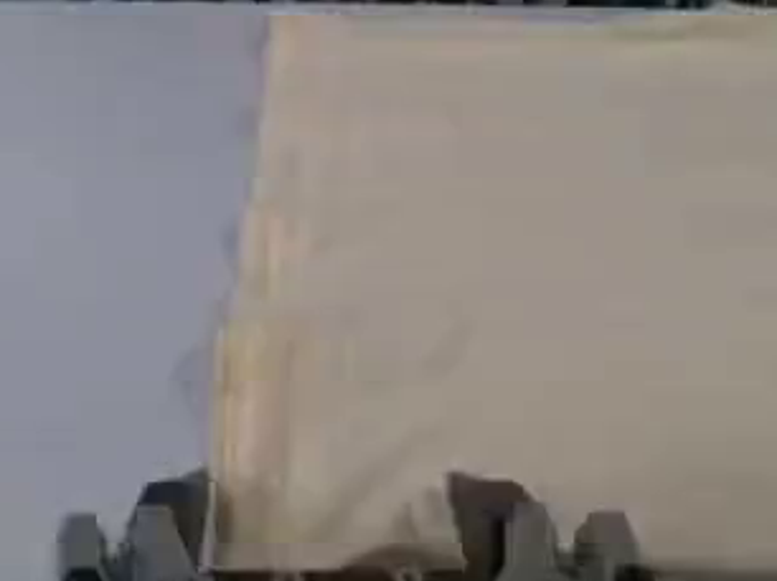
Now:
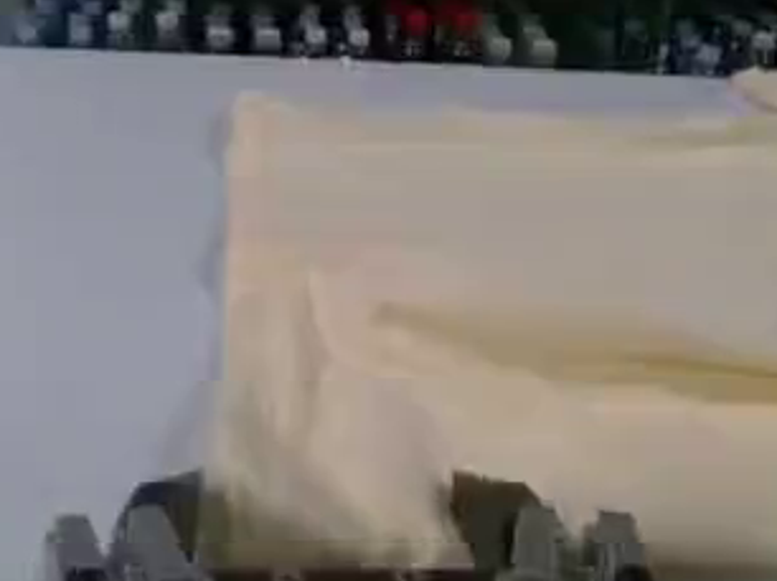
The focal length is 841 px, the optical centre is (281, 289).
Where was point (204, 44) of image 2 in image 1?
[223, 3]
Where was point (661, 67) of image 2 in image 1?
[672, 6]
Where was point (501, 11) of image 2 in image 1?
out of view
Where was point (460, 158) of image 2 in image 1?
[424, 84]
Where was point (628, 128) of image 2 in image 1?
[582, 56]
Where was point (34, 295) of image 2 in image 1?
[51, 195]
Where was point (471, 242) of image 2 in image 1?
[421, 150]
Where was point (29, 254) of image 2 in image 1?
[47, 165]
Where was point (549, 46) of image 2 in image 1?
out of view
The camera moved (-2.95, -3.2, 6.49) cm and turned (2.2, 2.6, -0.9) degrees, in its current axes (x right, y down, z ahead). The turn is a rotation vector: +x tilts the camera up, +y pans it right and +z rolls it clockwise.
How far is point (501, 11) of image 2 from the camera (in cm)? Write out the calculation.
Same point in image 1: out of view, so can't triangulate
Depth by eye ≈ 143.1 cm
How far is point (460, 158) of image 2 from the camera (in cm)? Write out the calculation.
Same point in image 1: (424, 84)
Lens distortion: small
With the camera's turn undone = (424, 84) rotated by (-2.2, -2.6, 0.9) degrees = (387, 121)
Shift in x = 387 − 460 = -73 px
Pixels from centre = 387 − 281 = 106 px
Depth = (focal length × move right − pixels from centre × move ahead) ÷ shift = (841 × (-2.95) − 106 × 6.49) ÷ (-73) = (-2480.95 − 687.94) ÷ (-73) = -3168.89 ÷ (-73) = 43.4 cm
